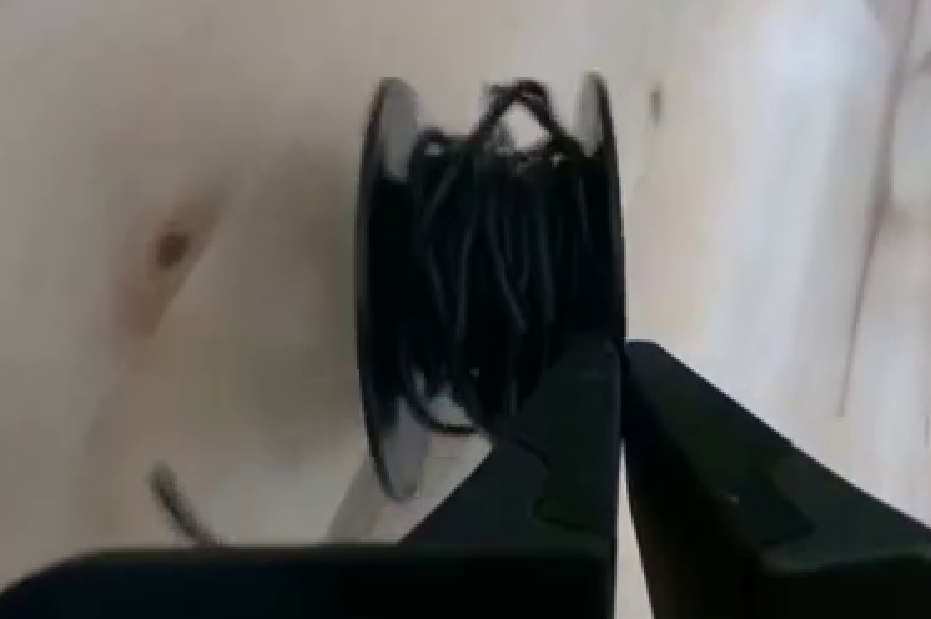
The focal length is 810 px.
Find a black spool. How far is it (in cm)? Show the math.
Location: (380, 300)
Endpoints: (358, 290), (623, 284)
Apparent size = sqrt((623 - 358)^2 + (290 - 284)^2) = 265 px
True size: about 4.0 cm
Distance from the camera = focal length * true size / apparent size = 810 * 4.0 / 265 = 12.2 cm
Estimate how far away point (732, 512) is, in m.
0.063
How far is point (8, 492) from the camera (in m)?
0.111
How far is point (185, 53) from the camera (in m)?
0.136
